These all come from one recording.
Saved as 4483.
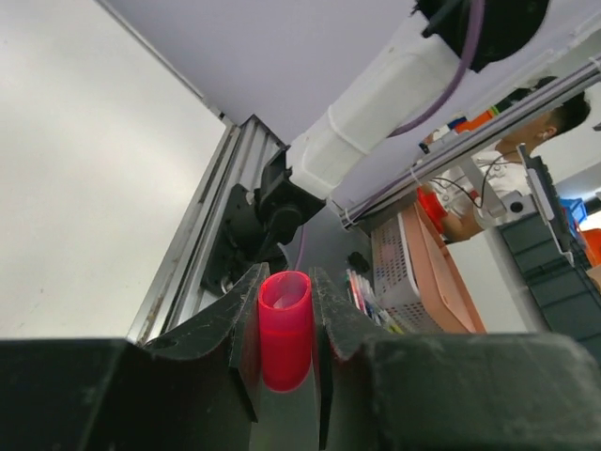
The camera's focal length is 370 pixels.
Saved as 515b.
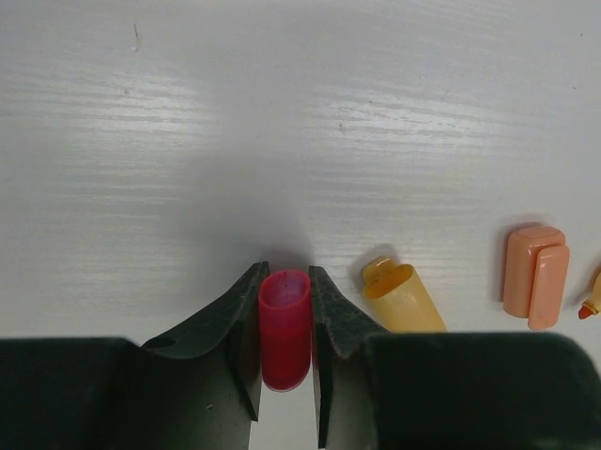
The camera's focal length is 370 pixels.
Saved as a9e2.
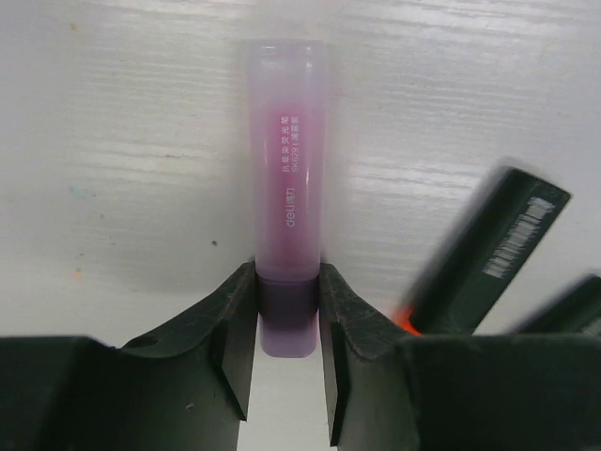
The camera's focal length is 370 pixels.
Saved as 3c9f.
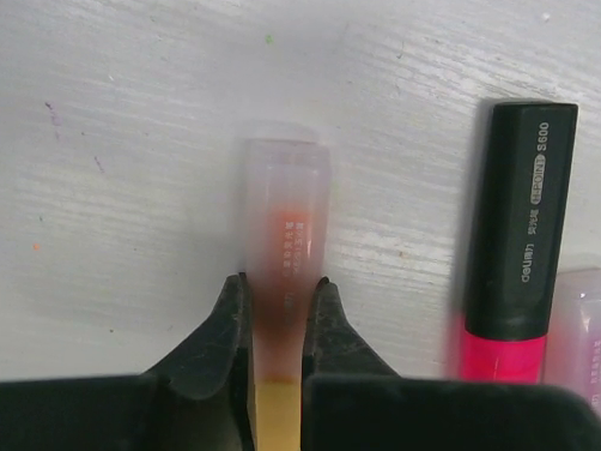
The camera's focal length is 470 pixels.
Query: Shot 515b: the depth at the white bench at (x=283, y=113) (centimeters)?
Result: 13.1 centimeters
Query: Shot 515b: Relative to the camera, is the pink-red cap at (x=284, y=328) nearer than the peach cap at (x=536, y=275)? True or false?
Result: true
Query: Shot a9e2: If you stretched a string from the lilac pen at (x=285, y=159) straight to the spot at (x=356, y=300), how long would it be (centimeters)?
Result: 4.8 centimeters
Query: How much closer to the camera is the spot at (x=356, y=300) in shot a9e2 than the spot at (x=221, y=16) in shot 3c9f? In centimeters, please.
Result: 2.4 centimeters
